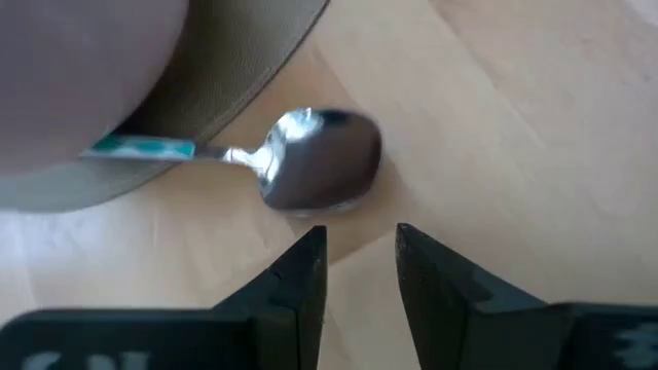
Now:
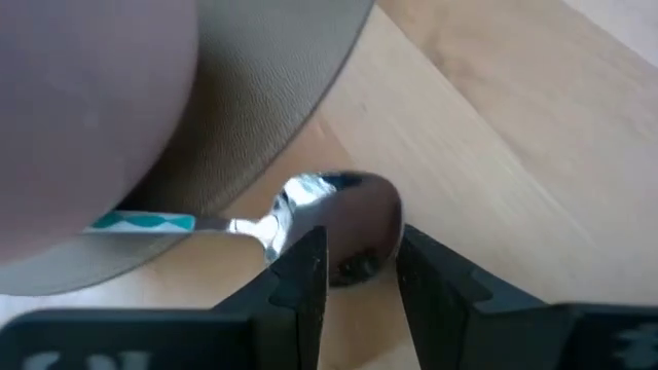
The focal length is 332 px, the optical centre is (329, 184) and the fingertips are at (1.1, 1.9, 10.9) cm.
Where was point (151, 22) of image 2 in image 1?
out of view
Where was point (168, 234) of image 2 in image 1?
[169, 160]
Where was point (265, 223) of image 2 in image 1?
[259, 154]
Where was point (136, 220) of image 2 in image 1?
[137, 146]
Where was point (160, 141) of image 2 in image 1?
[155, 71]
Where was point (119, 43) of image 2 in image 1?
out of view
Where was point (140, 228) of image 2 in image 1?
[142, 155]
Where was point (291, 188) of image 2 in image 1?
[284, 121]
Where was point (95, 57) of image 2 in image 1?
out of view
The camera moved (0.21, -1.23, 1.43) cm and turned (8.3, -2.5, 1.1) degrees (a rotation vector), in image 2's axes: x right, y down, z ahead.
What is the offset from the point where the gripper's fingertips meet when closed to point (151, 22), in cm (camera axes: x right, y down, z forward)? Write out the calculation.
In image 1: out of view, so can't triangulate
Estimated depth: about 10.3 cm
Right of the camera = (x - centre x) * depth / focal length = (151 - 329) * 10.3 / 332 = -5.5 cm
Down from the camera = (y - centre y) * depth / focal length = (22 - 184) * 10.3 / 332 = -5.0 cm
Offset = (right, down, depth) - fingertips = (-5.5, -5.0, 10.3) - (1.1, 1.9, 10.9) = (-6.6, -6.9, -0.6) cm
Between the fingers? no
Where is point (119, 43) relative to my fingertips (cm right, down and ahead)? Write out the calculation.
In image 1: out of view, so can't triangulate
Estimated depth: about 9.5 cm
Right of the camera = (x - centre x) * depth / focal length = (119 - 329) * 9.5 / 332 = -6.0 cm
Down from the camera = (y - centre y) * depth / focal length = (43 - 184) * 9.5 / 332 = -4.0 cm
Offset = (right, down, depth) - fingertips = (-6.0, -4.0, 9.5) - (1.1, 1.9, 10.9) = (-7.1, -5.9, -1.4) cm
Between the fingers? no
